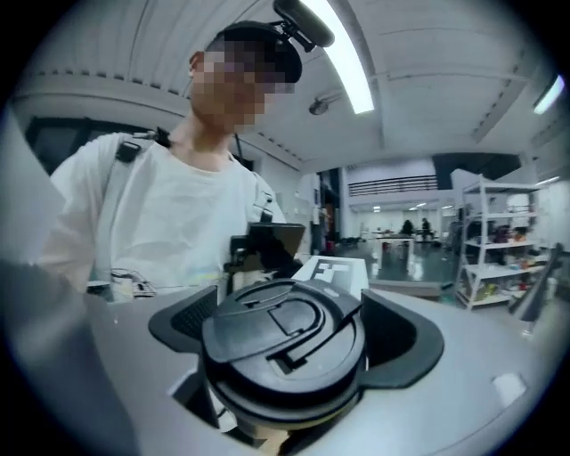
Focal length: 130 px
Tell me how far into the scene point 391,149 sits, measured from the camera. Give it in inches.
76.4 in
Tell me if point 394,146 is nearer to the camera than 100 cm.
no
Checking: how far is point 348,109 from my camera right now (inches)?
52.2 in
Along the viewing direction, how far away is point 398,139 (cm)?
168.7 cm
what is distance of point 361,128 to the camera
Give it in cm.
167.5 cm
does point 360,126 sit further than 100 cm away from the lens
yes
